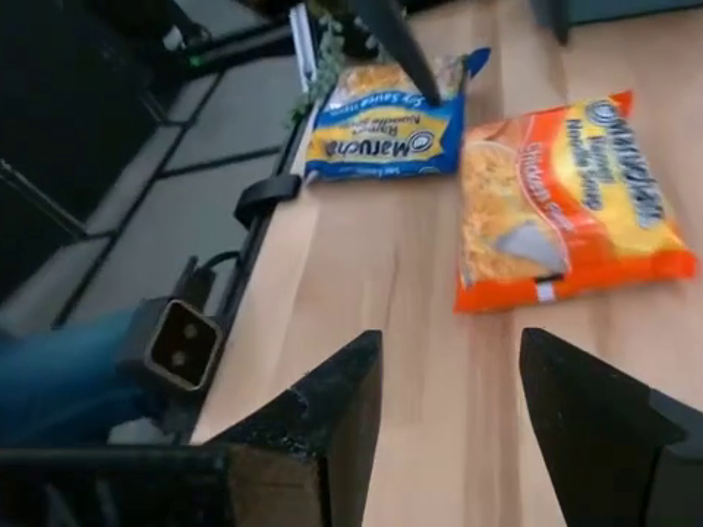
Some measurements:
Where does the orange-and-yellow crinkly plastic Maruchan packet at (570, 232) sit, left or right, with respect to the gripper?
Looks like right.
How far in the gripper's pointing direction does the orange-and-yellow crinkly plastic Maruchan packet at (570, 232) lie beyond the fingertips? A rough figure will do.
That'd be 0.13m.
